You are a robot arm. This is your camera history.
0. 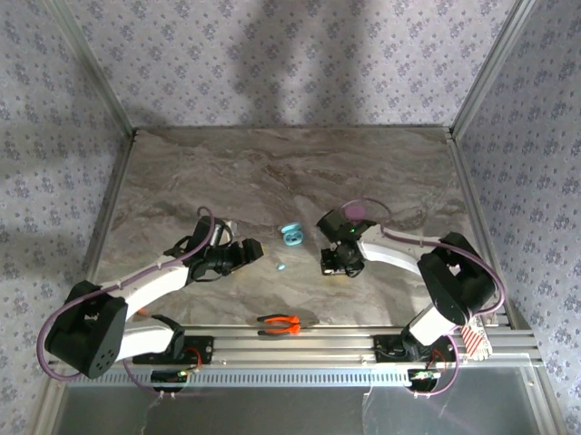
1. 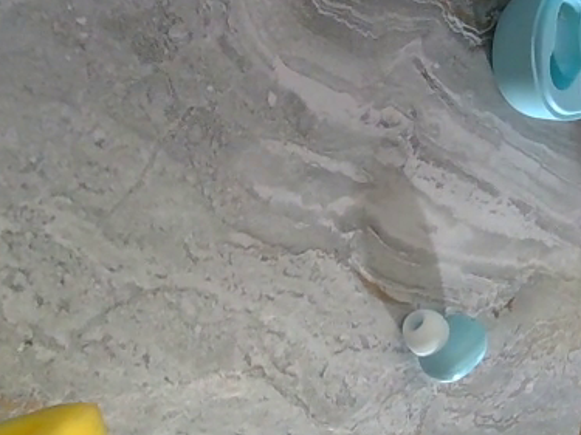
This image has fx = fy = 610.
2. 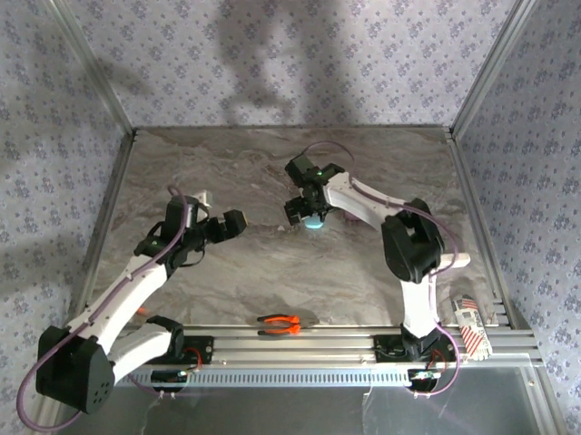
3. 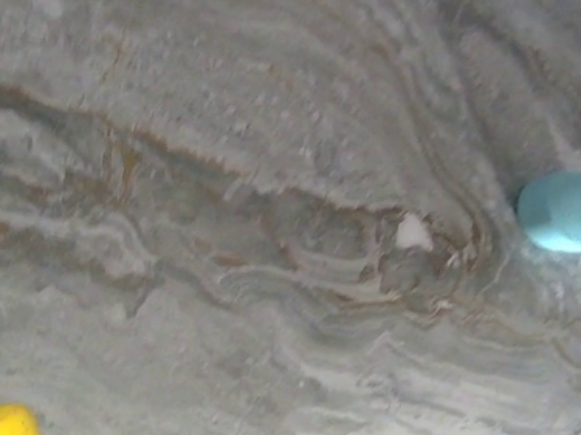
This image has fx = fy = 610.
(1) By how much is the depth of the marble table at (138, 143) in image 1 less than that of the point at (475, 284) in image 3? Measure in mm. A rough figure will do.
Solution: 184 mm
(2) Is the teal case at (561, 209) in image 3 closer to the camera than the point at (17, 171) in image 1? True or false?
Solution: false
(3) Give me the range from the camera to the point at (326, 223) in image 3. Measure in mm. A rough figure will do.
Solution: 264 mm
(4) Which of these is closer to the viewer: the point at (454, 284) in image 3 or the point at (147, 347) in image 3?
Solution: the point at (147, 347) in image 3
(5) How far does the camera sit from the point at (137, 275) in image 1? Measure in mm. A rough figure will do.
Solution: 118 mm
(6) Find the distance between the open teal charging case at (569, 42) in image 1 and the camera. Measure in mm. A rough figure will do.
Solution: 166 mm
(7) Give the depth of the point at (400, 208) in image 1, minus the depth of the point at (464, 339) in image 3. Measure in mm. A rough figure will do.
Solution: -130 mm
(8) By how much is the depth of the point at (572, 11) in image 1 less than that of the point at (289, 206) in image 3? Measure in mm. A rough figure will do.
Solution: 92 mm
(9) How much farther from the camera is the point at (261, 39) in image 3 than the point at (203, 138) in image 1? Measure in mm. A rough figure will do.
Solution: 144 mm
